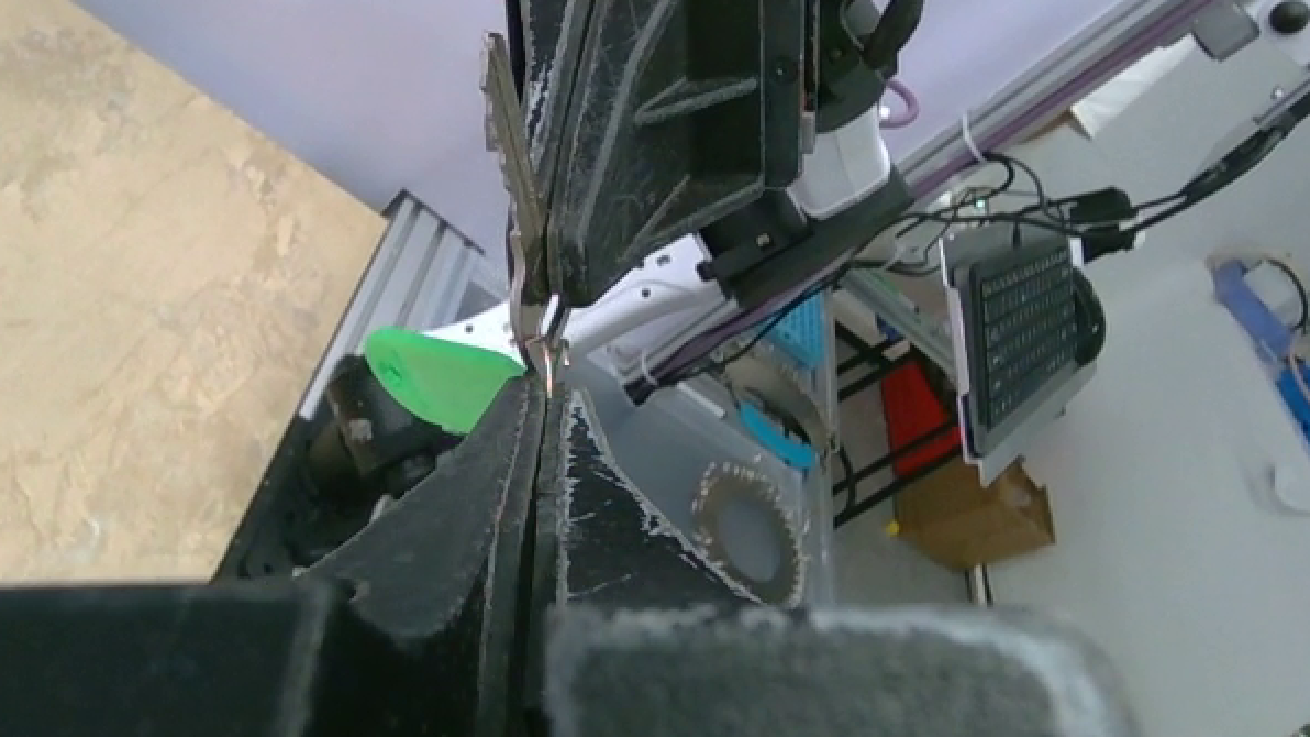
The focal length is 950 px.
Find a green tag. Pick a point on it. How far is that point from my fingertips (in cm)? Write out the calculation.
Where the fingertips would meet: at (546, 397), depth ≈ 14.8 cm
Green tag: at (442, 377), depth ≈ 59.0 cm
Ahead = object depth - fingertip depth = 59.0 - 14.8 = 44.2 cm
Right of the fingertips ≈ -8.9 cm
Down from the fingertips ≈ 6.0 cm
Total distance = sqrt(ahead^2 + right^2 + down^2) = sqrt(44.2^2 + (-8.9)^2 + 6.0^2) = 45.5 cm
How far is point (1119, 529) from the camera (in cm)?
255.5
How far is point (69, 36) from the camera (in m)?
0.76
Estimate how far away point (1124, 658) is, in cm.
237.1
